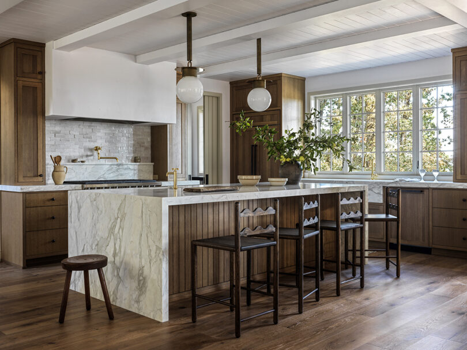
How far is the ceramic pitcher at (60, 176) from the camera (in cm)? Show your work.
Opposite edges: (59, 165), (59, 184)
Actual size ≈ 23.7 cm
Size in the image = 184 - 165 = 19 px
Focal length ≈ 460 px
Distance = focal length * actual size / size in the image = 460 * 23.7 / 19 = 573.8 cm
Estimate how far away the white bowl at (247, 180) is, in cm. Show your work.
Opposite edges: (237, 178), (260, 178)
Actual size ≈ 23.4 cm
Size in the image = 260 - 237 = 23 px
Distance = focal length * actual size / size in the image = 460 * 23.4 / 23 = 468.0 cm
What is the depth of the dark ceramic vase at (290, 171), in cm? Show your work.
Opposite edges: (278, 173), (302, 173)
Actual size ≈ 25.0 cm
Size in the image = 302 - 278 = 24 px
Distance = focal length * actual size / size in the image = 460 * 25.0 / 24 = 479.2 cm
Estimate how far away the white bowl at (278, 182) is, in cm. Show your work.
Opposite edges: (268, 180), (287, 180)
Actual size ≈ 20.0 cm
Size in the image = 287 - 268 = 19 px
Distance = focal length * actual size / size in the image = 460 * 20.0 / 19 = 484.2 cm
